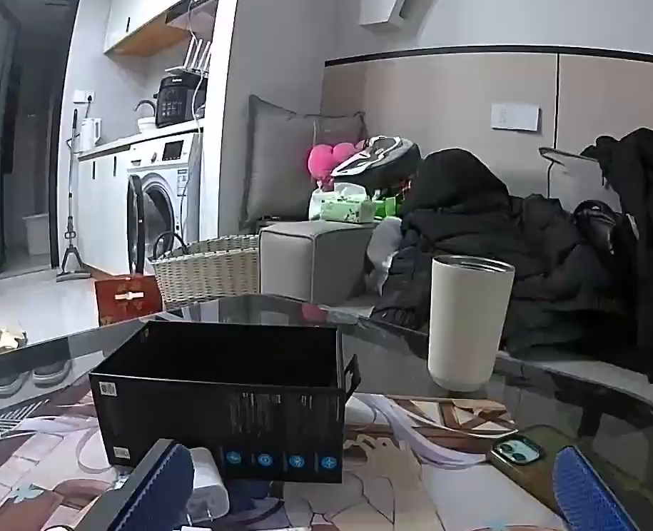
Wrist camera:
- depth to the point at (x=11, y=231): 2978 mm.
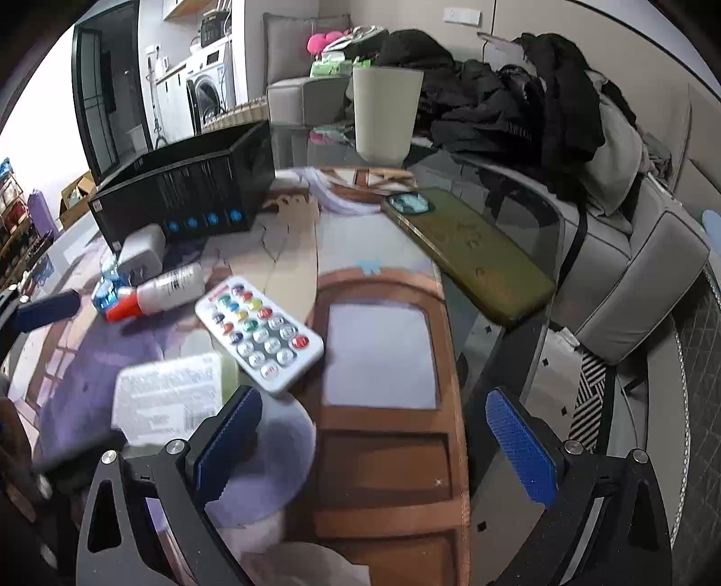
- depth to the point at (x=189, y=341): 145 mm.
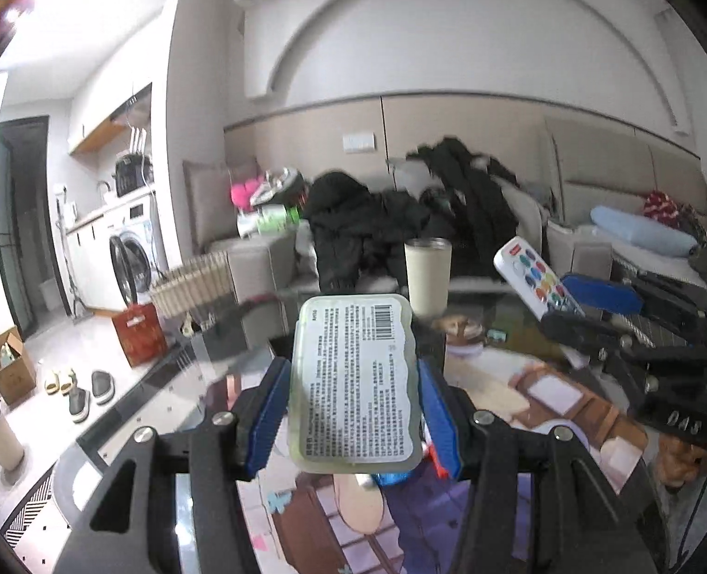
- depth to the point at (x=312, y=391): 110 mm.
